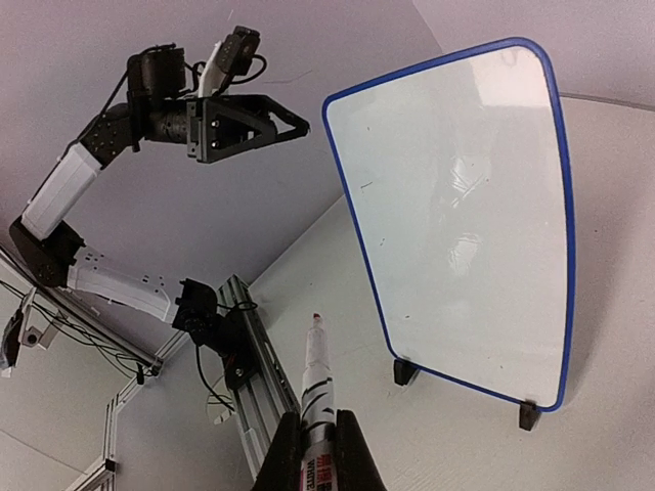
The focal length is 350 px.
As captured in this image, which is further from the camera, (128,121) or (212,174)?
(212,174)

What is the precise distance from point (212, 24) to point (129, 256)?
1.673ft

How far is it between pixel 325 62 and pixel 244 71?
1.334ft

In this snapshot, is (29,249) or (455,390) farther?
(29,249)

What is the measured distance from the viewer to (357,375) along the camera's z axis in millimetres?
445

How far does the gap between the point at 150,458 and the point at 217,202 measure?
1.839ft

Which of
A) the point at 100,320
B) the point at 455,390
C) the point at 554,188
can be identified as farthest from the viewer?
the point at 100,320

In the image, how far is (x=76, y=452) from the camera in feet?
3.78

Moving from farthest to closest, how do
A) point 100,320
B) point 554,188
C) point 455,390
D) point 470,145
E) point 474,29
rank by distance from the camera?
1. point 100,320
2. point 474,29
3. point 455,390
4. point 470,145
5. point 554,188

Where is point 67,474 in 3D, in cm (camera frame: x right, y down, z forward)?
(-125.3, 112.8, 117.6)

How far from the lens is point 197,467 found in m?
0.49

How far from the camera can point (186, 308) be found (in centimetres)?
54.0

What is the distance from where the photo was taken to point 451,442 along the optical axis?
30.8 cm

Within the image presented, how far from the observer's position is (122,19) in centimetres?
50.4

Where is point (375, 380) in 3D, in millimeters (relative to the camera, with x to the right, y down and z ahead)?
(71, 169, 424)

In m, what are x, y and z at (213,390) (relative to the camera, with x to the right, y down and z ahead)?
(-0.197, 0.266, 0.599)

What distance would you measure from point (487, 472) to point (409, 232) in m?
0.24

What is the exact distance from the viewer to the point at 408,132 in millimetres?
255

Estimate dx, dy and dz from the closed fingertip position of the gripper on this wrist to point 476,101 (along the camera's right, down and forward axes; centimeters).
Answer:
(10.0, -14.6, 10.7)

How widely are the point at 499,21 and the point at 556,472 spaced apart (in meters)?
0.75

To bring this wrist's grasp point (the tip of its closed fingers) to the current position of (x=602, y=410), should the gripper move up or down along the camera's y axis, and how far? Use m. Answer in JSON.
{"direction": "down", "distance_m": 0.100}

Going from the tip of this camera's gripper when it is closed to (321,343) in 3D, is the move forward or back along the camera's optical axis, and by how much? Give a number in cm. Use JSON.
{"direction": "forward", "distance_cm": 2.8}

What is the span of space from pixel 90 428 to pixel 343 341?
4.304ft

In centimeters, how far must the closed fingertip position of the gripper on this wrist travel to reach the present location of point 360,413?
34.9

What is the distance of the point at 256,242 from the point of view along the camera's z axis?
784 millimetres

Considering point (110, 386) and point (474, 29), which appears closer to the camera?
point (474, 29)

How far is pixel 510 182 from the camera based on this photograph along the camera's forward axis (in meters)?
0.21
